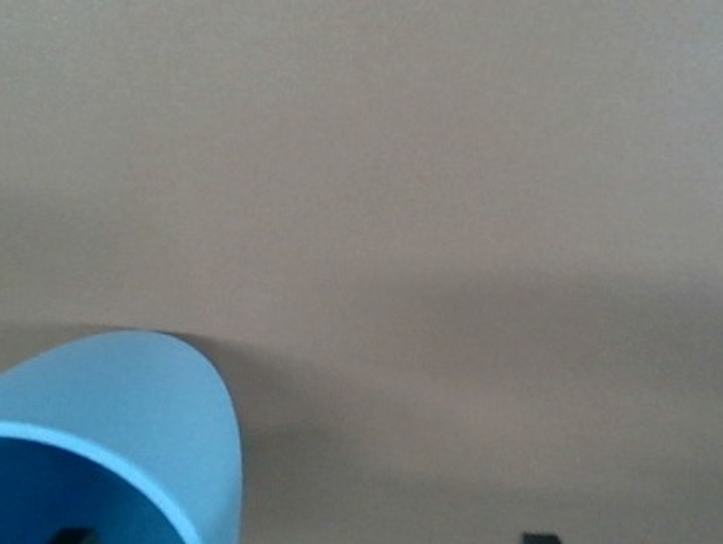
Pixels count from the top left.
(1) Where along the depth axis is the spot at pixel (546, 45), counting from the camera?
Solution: ~22.0 centimeters
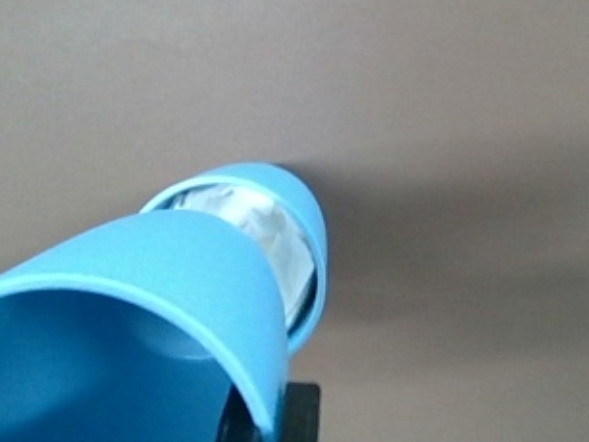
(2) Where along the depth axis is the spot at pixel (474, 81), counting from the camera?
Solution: ~35.9 centimeters
